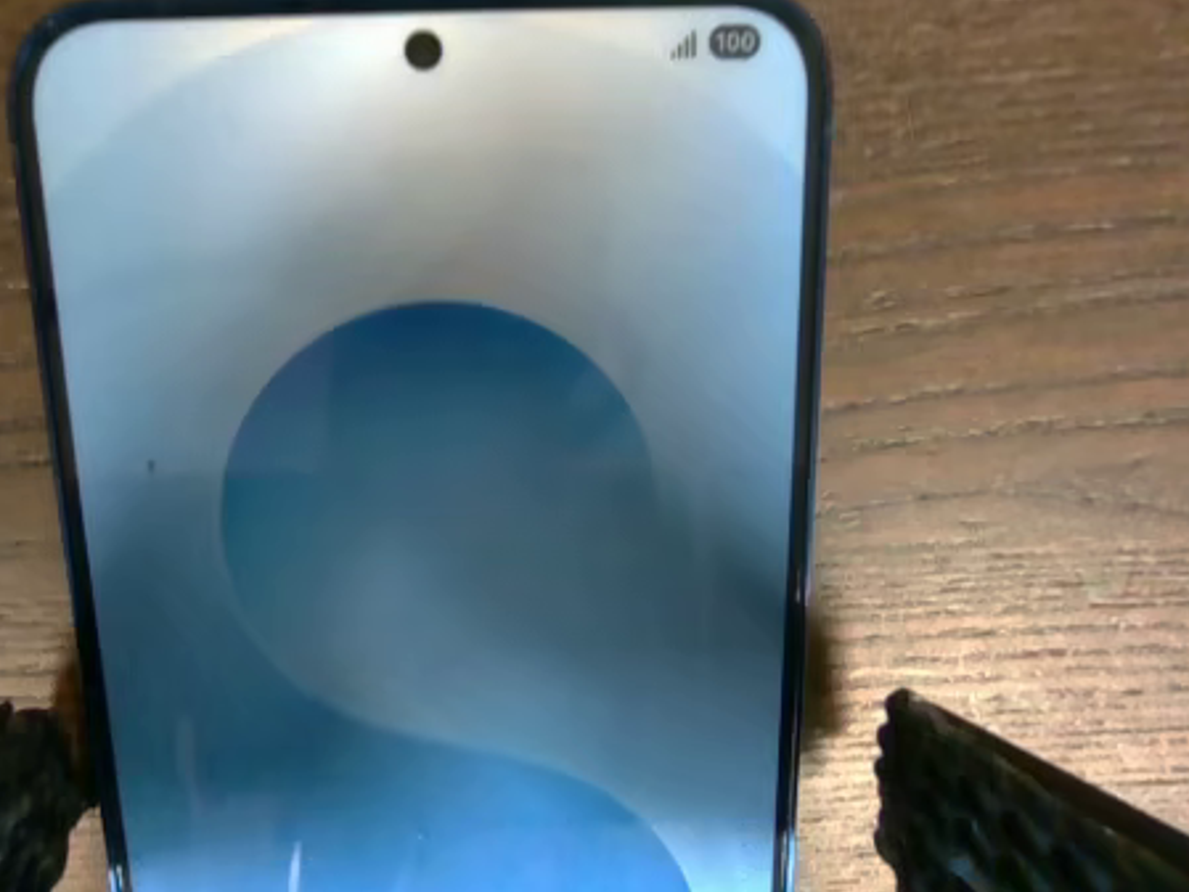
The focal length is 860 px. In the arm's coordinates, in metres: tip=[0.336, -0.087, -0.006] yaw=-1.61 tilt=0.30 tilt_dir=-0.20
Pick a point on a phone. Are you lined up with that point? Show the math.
Phone: at (425, 218)
Where the gripper would land: (474, 753)
Offset right in the image ≈ -0.005 m
Offset up in the image ≈ 0.057 m
Image right, in the arm's axes = (cos(yaw), sin(yaw)) = (cos(-1.61), sin(-1.61)) = (-0.039, -0.999)
Image up, in the arm's axes = (-sin(yaw), cos(yaw)) = (0.999, -0.039)
Move = offset right × image right + offset up × image up = -0.005 × (-0.039, -0.999) + 0.057 × (0.999, -0.039) = (0.057, 0.003) m
Goal = tip + move = (0.336, -0.087) + (0.057, 0.003) = (0.393, -0.084) m
Length of the move = √(0.057² + 0.003²) = 0.057 m
Lined up (within 0.02 m)? 0.057 ≥ 0.02, so no
